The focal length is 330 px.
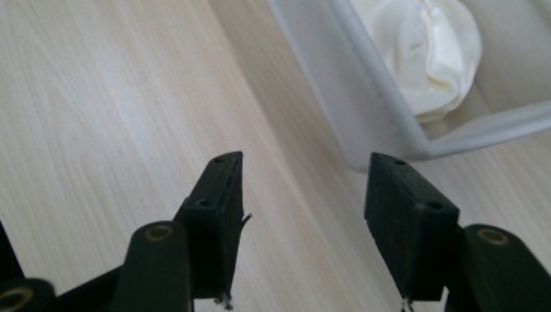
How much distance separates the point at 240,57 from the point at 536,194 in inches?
8.85

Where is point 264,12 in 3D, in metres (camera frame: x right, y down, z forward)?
(-0.008, -0.103, 0.234)

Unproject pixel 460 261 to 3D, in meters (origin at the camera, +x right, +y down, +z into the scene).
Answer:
(0.038, 0.022, 0.067)

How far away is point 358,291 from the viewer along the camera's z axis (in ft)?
0.71

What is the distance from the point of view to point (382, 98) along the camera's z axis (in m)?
0.12

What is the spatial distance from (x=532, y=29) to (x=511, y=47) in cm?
1.6

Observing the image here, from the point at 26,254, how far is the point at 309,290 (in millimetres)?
195

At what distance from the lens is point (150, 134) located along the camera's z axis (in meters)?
0.23

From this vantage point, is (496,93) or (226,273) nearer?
(226,273)

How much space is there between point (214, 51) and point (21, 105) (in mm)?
144

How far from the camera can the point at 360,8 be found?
0.19 metres

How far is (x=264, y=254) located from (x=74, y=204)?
0.14 metres

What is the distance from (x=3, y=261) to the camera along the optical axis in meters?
0.30

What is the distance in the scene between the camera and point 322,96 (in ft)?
0.70

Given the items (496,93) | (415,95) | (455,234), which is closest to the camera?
(455,234)

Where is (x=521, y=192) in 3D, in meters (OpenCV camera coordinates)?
(0.168, 0.025, 0.222)

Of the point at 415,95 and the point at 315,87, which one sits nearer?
the point at 415,95

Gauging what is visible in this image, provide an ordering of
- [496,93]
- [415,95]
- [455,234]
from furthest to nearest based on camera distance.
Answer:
[496,93] > [415,95] > [455,234]

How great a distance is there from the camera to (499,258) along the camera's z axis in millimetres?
60

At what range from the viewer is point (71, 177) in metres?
0.23

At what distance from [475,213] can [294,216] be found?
12.3 centimetres

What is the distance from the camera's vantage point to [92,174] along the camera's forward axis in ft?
0.74

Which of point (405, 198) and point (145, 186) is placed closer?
point (405, 198)
